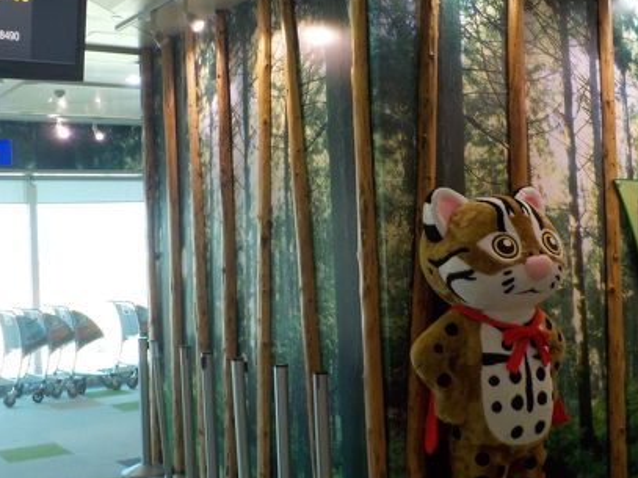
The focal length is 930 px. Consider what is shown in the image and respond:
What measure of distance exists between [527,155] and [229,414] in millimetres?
2337

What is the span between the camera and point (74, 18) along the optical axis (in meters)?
3.78

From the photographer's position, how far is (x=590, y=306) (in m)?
5.10

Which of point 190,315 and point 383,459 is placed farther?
point 190,315

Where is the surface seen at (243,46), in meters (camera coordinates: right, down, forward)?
(-0.45, -1.14, 5.54)

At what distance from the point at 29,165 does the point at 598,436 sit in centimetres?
732

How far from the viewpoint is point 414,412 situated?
4.42 metres

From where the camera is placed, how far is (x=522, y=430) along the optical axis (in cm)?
420

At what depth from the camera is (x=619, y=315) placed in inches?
202

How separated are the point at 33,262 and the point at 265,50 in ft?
20.4

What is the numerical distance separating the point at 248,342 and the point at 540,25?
2.45 metres

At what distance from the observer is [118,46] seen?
21.2ft

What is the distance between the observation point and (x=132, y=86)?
335 inches

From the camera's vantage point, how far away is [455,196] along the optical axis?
4180 millimetres

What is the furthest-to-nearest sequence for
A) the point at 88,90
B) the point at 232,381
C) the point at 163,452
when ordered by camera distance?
the point at 88,90 > the point at 163,452 > the point at 232,381

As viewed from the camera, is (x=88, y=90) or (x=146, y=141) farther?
(x=88, y=90)

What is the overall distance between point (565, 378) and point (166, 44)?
3.38 meters

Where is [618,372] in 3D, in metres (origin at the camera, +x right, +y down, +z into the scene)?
(1.64, 0.73, 5.11)

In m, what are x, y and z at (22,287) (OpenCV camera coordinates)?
(-3.36, 0.55, 10.57)

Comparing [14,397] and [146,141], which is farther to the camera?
[14,397]

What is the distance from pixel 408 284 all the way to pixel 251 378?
1.50 metres

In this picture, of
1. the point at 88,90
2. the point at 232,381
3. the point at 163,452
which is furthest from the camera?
the point at 88,90

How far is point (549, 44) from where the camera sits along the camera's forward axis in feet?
16.4
